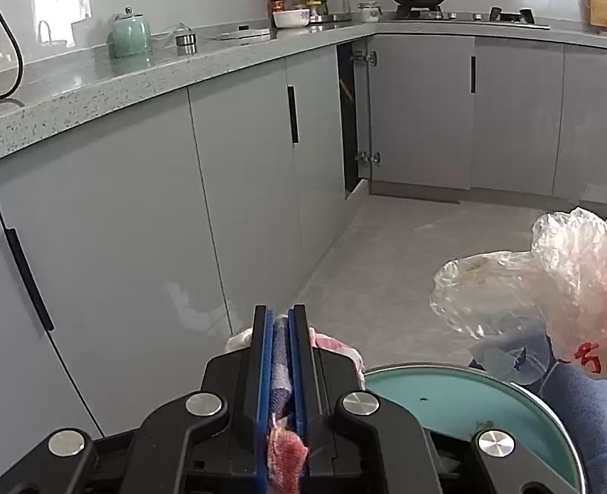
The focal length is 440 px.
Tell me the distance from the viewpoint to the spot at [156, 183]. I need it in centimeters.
66.0

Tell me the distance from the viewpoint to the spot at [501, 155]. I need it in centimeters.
170.7

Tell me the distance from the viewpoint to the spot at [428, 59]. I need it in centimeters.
161.4

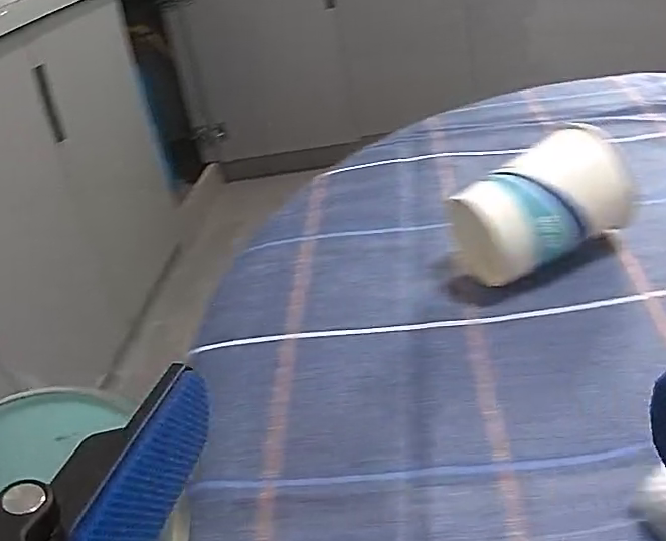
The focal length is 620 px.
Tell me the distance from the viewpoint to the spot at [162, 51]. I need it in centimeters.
180.6

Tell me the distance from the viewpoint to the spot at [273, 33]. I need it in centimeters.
174.6

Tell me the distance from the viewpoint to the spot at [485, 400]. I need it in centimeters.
25.2

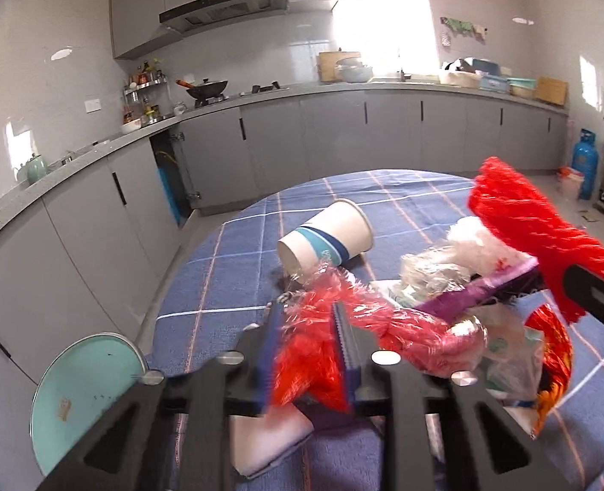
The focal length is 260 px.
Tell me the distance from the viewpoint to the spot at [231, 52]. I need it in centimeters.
168.8

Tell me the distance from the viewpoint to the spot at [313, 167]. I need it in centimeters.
176.4

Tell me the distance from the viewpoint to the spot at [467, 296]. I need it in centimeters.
13.3

